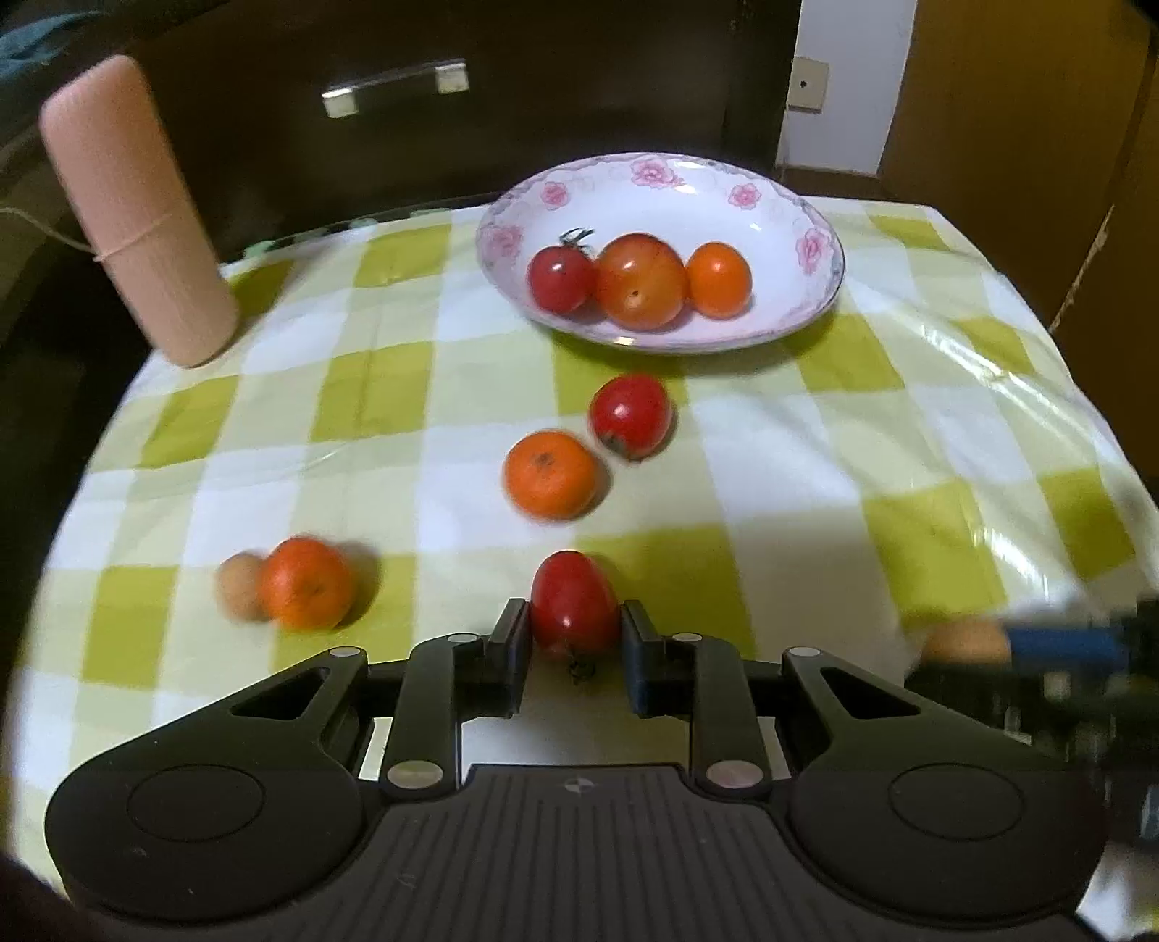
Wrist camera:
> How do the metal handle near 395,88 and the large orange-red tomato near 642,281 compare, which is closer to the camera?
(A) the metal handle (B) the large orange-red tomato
B
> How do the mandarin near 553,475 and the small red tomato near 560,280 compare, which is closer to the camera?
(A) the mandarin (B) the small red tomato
A
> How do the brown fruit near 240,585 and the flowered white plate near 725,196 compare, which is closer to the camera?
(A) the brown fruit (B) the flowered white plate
A
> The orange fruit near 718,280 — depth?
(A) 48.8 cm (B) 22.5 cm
B
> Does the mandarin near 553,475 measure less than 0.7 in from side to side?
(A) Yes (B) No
B
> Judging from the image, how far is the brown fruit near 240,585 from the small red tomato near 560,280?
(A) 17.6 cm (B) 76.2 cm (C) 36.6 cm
A
